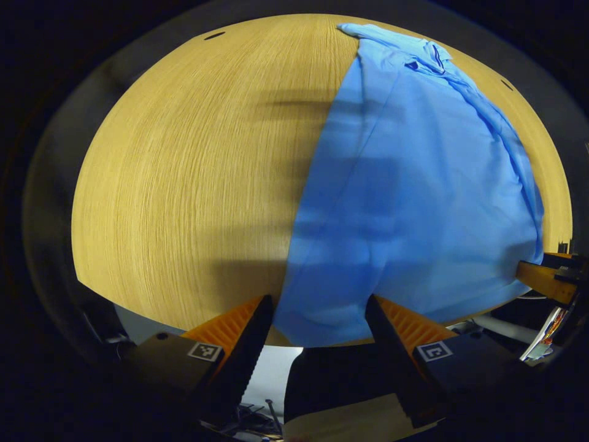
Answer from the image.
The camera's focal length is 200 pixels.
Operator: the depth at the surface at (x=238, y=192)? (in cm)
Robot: approximately 15.7 centimetres
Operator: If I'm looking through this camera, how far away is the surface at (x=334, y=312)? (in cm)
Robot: approximately 14.0 centimetres
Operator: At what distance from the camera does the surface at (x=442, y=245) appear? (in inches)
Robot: approximately 5.4 inches
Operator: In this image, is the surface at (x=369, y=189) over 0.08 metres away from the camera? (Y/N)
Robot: Y
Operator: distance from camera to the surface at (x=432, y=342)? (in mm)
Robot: approximately 63 millimetres
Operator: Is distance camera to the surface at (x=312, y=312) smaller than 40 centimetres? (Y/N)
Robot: Y
